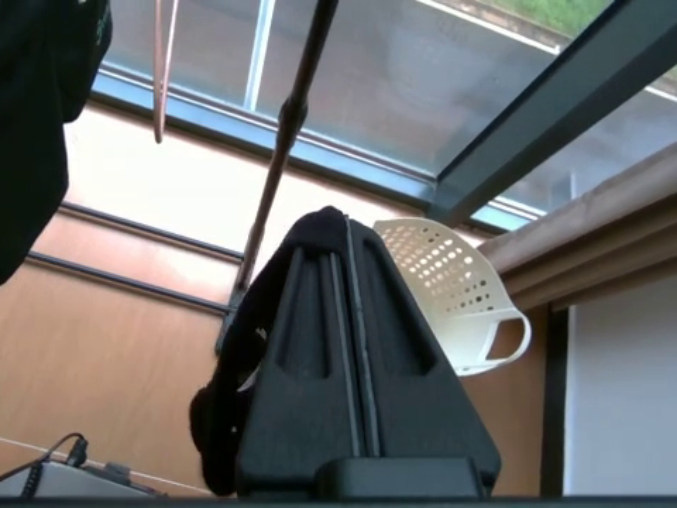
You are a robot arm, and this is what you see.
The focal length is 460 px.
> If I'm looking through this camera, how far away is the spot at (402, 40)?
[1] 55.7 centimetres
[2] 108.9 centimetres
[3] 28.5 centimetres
[2] 108.9 centimetres
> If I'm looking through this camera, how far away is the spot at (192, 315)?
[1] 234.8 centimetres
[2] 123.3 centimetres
[2] 123.3 centimetres
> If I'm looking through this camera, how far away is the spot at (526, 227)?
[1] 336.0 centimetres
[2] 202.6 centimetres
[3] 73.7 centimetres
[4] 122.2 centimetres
[4] 122.2 centimetres
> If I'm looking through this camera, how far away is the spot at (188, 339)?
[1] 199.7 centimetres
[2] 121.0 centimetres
[2] 121.0 centimetres
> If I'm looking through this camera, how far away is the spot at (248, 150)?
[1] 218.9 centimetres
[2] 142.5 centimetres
[2] 142.5 centimetres
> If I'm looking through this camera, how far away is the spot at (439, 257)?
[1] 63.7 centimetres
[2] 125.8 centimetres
[2] 125.8 centimetres
